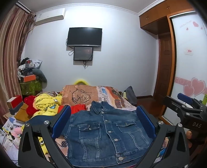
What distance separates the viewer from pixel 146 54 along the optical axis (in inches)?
71.70

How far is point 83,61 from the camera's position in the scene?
62.28 inches

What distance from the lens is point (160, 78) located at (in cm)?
179.2

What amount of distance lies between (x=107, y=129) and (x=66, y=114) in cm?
36.0

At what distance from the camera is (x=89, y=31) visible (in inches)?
54.00

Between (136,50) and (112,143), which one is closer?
(112,143)

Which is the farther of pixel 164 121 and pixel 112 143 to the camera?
pixel 164 121

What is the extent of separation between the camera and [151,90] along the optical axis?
2150mm

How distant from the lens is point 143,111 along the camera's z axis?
9.1cm

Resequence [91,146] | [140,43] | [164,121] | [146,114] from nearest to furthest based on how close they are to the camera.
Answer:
[146,114]
[91,146]
[164,121]
[140,43]

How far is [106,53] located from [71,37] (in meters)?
0.823

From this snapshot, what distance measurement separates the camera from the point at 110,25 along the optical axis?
1469 mm

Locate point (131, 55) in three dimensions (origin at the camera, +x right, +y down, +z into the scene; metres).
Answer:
(0.651, -0.656, 1.748)

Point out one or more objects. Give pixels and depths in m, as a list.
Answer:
- smaller dark screen [83, 53]: 1.470 m
- orange-brown cartoon-print cover [82, 94]: 0.868 m

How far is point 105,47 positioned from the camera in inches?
62.72

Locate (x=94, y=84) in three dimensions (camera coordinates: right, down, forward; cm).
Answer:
(-20.7, 3.4, 175.5)

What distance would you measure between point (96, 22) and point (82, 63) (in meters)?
1.013

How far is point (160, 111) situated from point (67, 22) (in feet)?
9.548
